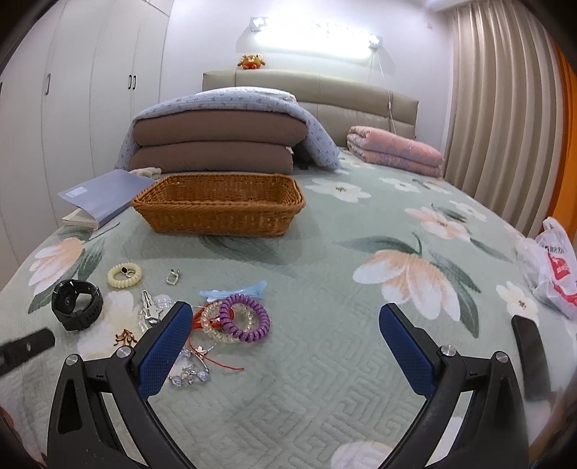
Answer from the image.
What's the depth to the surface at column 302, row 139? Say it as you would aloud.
Seventy-two centimetres
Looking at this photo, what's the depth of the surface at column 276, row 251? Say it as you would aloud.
Thirty-two centimetres
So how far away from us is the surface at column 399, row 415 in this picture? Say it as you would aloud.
Thirteen centimetres
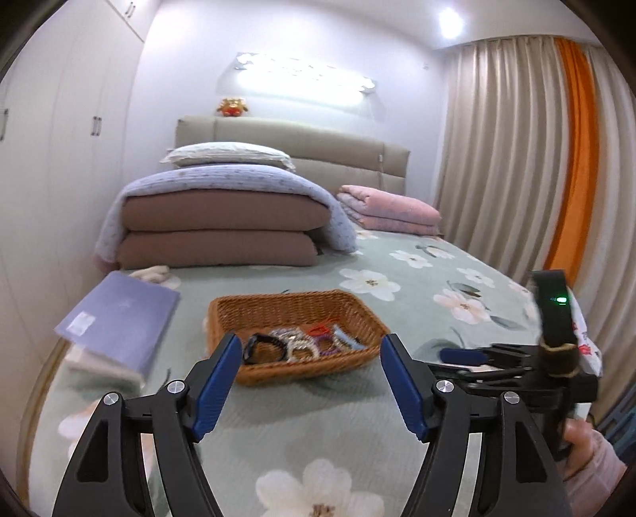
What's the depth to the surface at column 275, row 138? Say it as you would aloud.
One hundred fifty-two centimetres
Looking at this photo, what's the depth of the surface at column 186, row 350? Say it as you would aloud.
Thirty-seven centimetres
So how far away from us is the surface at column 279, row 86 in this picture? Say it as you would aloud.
One hundred forty-nine centimetres
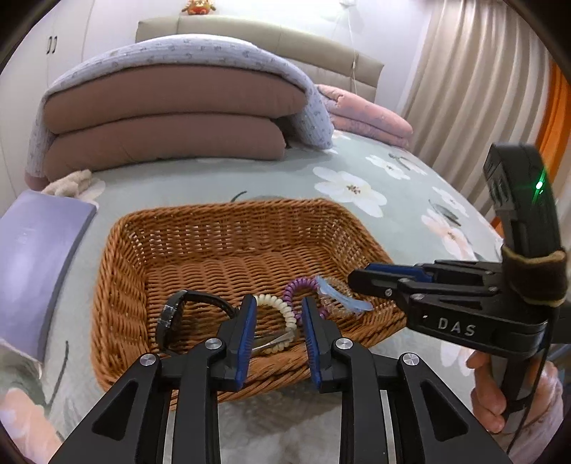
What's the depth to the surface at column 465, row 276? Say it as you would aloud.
Twelve centimetres
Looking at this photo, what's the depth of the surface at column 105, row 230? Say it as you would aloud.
Twenty-four centimetres
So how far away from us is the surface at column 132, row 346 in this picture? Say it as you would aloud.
Thirteen centimetres
